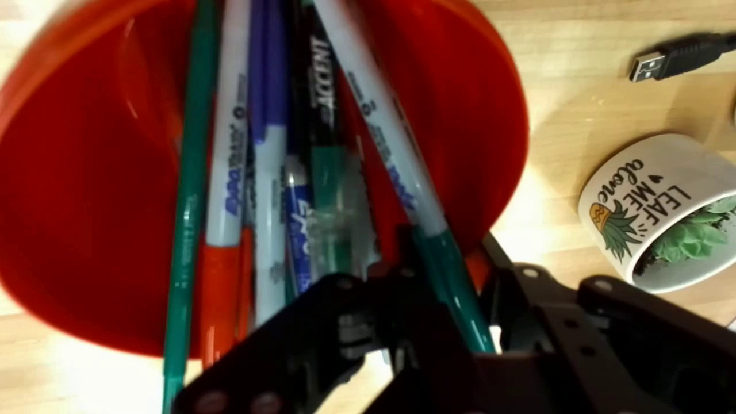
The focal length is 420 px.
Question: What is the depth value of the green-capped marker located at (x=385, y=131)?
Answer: The green-capped marker located at (x=385, y=131) lies at roughly 13.1 centimeters from the camera.

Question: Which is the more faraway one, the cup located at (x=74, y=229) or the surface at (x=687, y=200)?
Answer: Between the surface at (x=687, y=200) and the cup located at (x=74, y=229), the one that lies farther from the camera is the surface at (x=687, y=200).

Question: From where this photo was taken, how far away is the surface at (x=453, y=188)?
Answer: In this image, the depth of the surface at (x=453, y=188) is roughly 16.9 centimeters.

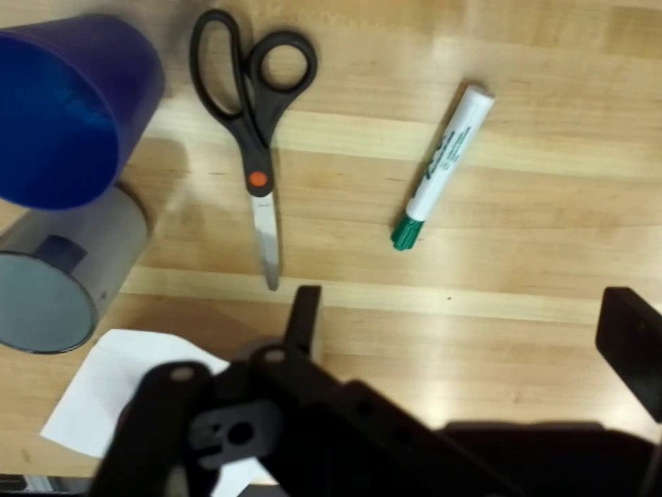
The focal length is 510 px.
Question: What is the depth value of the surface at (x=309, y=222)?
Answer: The surface at (x=309, y=222) lies at roughly 36.6 centimeters from the camera.

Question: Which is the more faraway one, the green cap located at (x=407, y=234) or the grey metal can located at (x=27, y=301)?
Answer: Between the grey metal can located at (x=27, y=301) and the green cap located at (x=407, y=234), the one that lies farther from the camera is the green cap.

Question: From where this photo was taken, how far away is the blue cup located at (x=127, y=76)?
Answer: In this image, the depth of the blue cup located at (x=127, y=76) is roughly 25.9 centimeters.

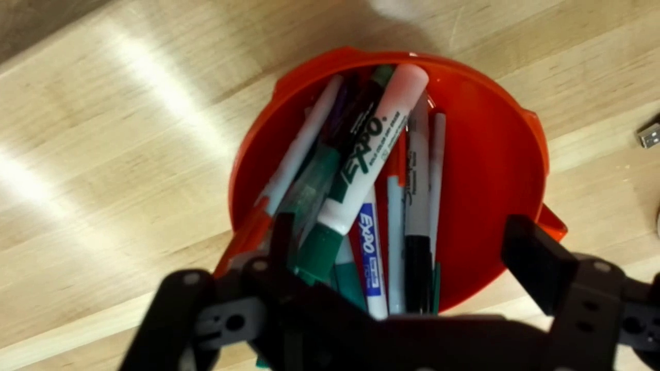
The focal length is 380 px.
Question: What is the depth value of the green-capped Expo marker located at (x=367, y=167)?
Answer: The green-capped Expo marker located at (x=367, y=167) lies at roughly 16.6 centimeters from the camera.

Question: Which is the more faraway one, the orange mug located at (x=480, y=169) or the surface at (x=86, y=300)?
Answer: Between the surface at (x=86, y=300) and the orange mug located at (x=480, y=169), the one that lies farther from the camera is the surface at (x=86, y=300).

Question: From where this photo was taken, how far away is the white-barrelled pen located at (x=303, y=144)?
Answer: In this image, the depth of the white-barrelled pen located at (x=303, y=144) is roughly 16.8 centimeters.

